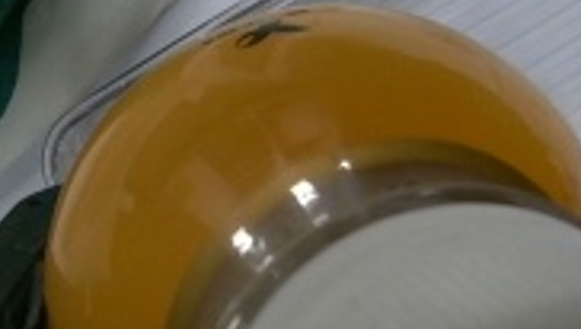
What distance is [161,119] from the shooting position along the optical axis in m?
0.083

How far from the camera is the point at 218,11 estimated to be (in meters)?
0.198

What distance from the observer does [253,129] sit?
0.079 m

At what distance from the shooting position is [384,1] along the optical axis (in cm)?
20.9

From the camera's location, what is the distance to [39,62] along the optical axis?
6.01 inches

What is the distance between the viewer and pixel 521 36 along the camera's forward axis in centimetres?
22.1

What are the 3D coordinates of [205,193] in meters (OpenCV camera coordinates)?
(-0.010, 0.003, 0.077)

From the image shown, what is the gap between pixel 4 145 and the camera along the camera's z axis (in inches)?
6.31

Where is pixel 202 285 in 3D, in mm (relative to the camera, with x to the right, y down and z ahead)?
(-10, 13, 74)

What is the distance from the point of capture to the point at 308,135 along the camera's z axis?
0.078 metres

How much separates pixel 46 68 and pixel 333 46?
0.092m

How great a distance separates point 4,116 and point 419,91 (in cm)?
10.8

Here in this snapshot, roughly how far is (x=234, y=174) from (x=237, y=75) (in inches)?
0.52
